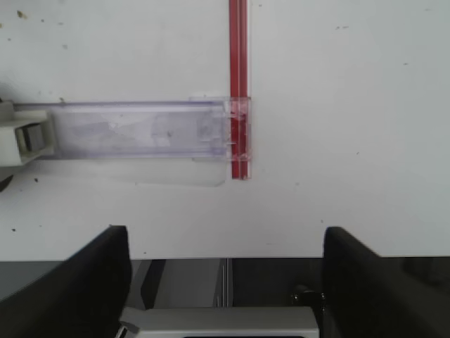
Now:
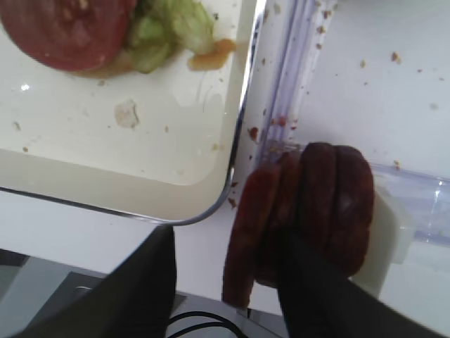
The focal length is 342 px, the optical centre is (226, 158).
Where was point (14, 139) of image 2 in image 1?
out of view
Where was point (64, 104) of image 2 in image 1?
out of view
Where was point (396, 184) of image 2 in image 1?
[68, 117]
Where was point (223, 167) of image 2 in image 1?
out of view
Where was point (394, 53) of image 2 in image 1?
[18, 12]
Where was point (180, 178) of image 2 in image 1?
out of view
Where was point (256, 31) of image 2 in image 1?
out of view
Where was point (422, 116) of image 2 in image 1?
[60, 56]
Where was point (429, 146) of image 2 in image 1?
[78, 79]
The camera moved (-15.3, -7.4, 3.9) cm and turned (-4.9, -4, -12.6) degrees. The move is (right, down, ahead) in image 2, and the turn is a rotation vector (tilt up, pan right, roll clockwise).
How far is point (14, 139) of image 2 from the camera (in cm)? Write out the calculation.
Same point in image 1: out of view, so can't triangulate
Depth by eye ~ 18.7 cm
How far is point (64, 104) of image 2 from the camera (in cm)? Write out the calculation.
Same point in image 1: out of view, so can't triangulate
Depth by eye ~ 17.6 cm
